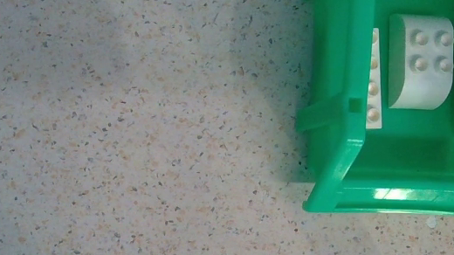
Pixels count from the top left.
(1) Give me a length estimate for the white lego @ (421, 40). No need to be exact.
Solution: About 59 mm.
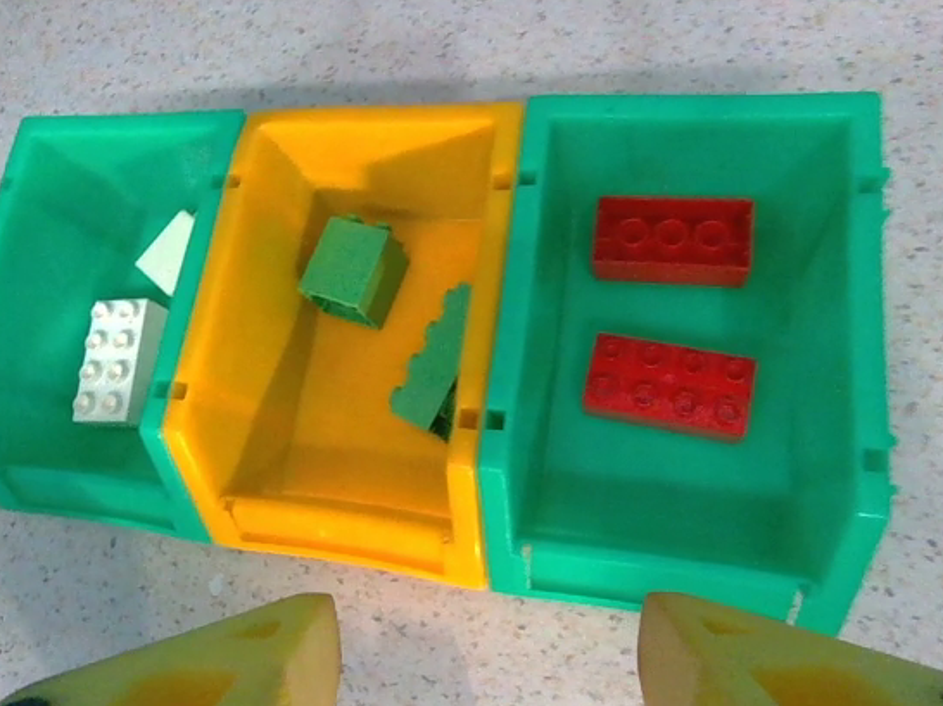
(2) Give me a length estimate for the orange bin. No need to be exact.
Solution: About 181 mm.
